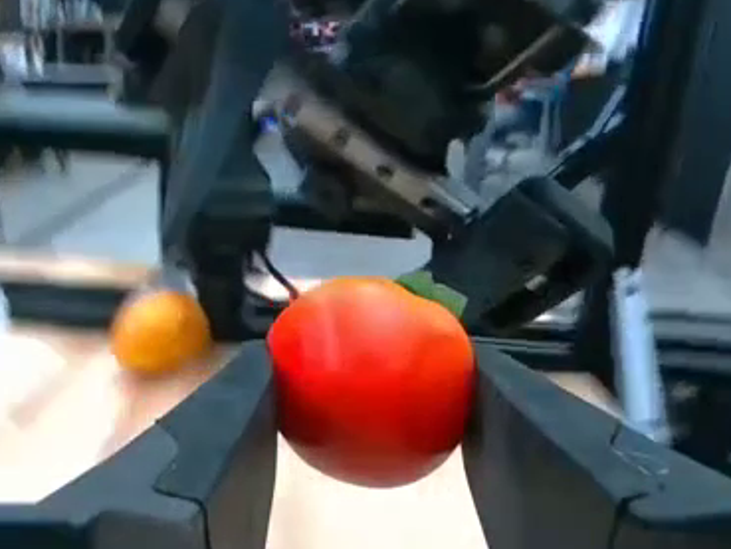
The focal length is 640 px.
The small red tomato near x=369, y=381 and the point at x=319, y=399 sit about 8 millimetres from each other.
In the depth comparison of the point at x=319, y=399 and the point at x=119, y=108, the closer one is the point at x=319, y=399.
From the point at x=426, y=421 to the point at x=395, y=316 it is 15 millimetres.
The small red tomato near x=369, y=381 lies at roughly 90 millimetres from the camera.
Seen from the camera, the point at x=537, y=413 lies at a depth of 80 millimetres.
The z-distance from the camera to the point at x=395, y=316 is 94 millimetres.
